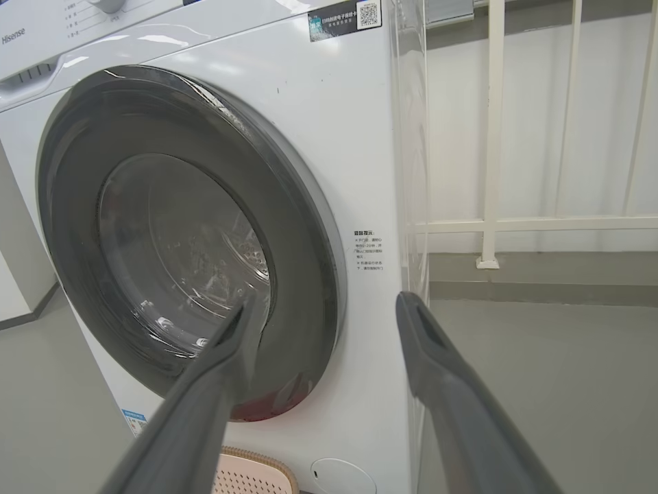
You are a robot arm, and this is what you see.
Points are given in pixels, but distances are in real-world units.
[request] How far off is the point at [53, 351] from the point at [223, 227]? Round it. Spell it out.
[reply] one hundred eleven centimetres
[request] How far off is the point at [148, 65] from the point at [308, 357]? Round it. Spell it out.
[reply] thirty-seven centimetres
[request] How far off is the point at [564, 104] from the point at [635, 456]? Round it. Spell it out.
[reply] eighty-one centimetres
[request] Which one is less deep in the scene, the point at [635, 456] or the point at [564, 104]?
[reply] the point at [635, 456]
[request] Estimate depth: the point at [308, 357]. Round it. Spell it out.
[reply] thirty-six centimetres
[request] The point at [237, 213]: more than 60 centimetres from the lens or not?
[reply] nope
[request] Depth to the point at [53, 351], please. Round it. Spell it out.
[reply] one hundred eight centimetres
